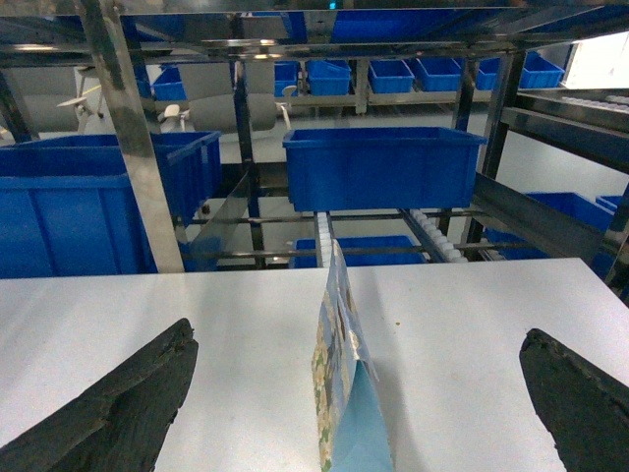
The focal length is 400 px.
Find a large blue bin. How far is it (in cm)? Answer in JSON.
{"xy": [411, 167], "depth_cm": 93.4}
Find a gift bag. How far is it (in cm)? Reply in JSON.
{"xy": [350, 422], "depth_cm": 26.4}
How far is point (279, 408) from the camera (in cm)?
37.1
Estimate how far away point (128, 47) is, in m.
0.393
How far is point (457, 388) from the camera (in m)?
0.383
